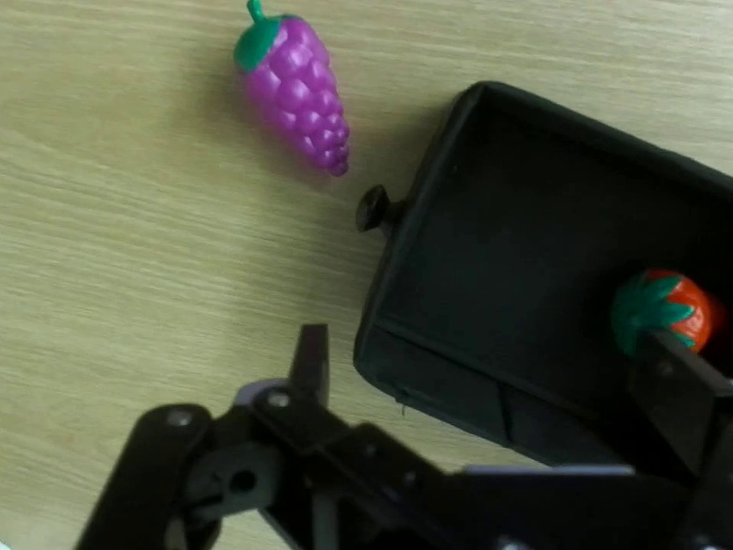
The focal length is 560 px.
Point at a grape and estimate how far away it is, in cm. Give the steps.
Pixel: (302, 100)
Edge pixels: (253, 103), (333, 73)
Apparent size = √((333 − 253)² + (103 − 73)²) = 85 px
True size ≈ 3.9 cm
Depth = focal length × true size / apparent size = 560 × 3.9 / 85 = 25.7 cm
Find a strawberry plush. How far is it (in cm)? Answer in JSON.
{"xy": [670, 307], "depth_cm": 24.9}
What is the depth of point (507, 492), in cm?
8.9
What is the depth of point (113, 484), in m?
0.090
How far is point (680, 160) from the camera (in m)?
0.216
